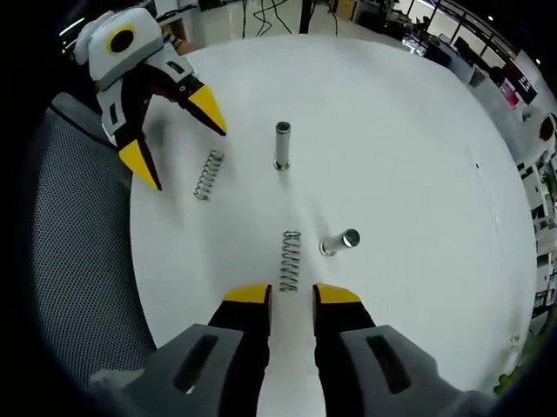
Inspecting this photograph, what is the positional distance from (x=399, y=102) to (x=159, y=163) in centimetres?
38.3

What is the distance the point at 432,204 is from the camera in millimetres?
178

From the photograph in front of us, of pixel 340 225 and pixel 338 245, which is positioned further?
pixel 340 225

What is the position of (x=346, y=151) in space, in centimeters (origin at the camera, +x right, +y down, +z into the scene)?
(7.0, -6.3, 19.5)

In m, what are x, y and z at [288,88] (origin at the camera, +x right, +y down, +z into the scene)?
(0.005, -0.176, 0.233)

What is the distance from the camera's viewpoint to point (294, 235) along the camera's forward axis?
0.530 ft

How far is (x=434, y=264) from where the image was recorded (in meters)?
0.15

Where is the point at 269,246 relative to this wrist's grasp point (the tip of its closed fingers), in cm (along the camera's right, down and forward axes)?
(-1.8, -2.7, 3.2)

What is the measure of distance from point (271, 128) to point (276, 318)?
0.654ft

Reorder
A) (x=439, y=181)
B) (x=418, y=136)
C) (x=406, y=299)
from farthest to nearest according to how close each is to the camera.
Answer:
(x=418, y=136) > (x=439, y=181) > (x=406, y=299)

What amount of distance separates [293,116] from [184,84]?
13.6 centimetres

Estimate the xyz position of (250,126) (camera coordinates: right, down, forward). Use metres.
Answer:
(-0.042, -0.096, 0.204)

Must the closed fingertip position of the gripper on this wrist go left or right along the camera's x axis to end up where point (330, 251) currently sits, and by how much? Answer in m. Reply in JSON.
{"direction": "right", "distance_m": 0.032}

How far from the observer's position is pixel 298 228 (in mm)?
164

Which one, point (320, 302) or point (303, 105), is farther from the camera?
point (303, 105)

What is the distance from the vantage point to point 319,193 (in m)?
0.18

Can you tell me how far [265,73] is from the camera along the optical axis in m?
0.25

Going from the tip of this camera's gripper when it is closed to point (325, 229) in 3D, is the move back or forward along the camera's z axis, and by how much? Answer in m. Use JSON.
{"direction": "forward", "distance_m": 0.039}

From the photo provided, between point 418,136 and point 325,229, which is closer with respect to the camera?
point 325,229

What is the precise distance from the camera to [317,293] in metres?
0.09

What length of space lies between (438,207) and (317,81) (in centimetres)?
25.8

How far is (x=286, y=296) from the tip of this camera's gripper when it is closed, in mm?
23

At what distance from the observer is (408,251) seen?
158 mm

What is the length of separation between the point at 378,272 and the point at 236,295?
13.1 centimetres

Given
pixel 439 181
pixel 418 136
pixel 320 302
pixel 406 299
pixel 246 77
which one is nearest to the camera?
pixel 320 302

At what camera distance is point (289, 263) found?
0.502ft

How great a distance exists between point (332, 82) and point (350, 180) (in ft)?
0.61
